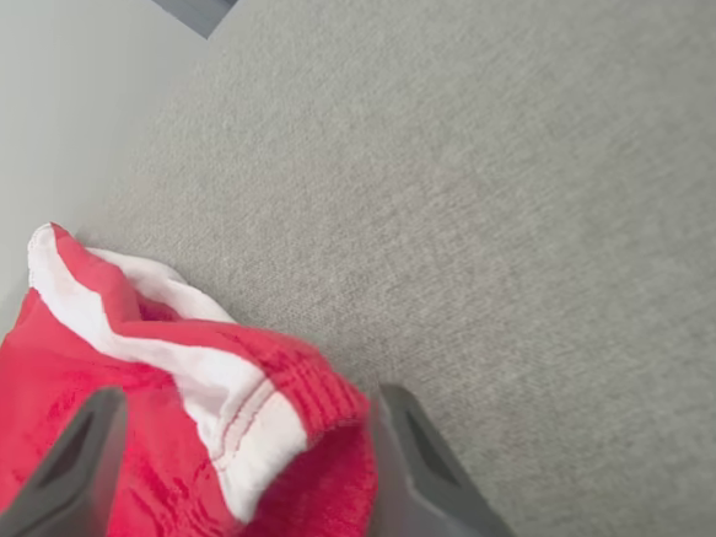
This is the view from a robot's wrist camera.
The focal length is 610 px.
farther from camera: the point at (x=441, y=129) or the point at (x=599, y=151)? The point at (x=441, y=129)
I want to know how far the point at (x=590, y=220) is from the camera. 5.1 in
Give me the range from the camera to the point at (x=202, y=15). 24.0 in
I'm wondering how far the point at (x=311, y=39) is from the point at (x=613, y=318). 6.2 in
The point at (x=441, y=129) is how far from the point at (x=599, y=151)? 1.7 in
